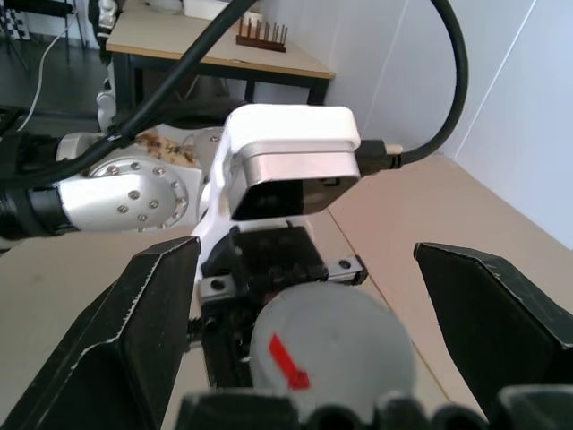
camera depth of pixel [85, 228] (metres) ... 0.21
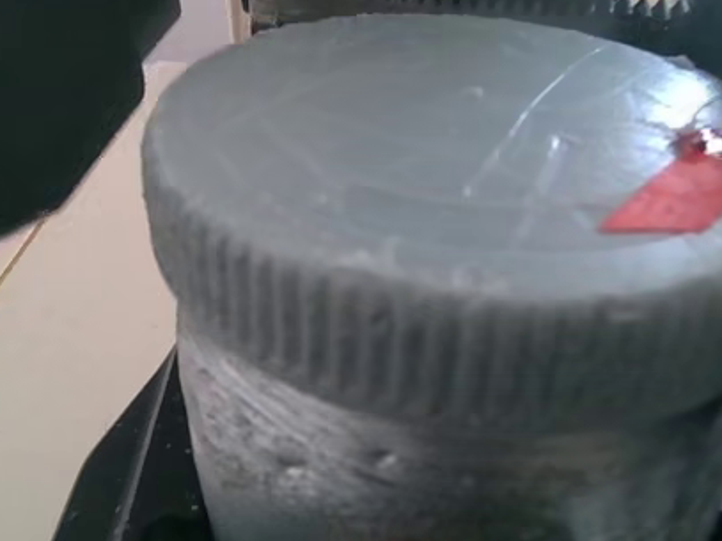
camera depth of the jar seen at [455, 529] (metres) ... 0.05
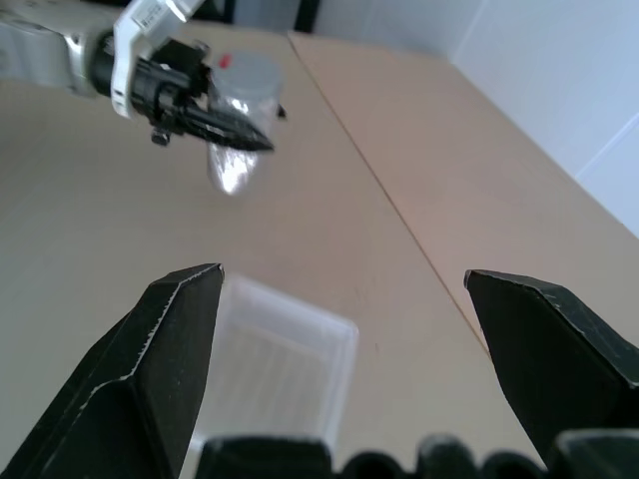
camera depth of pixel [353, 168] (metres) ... 0.51
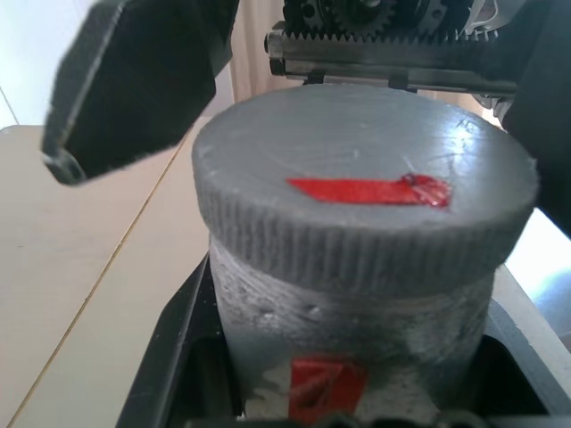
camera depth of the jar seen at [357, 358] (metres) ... 0.06
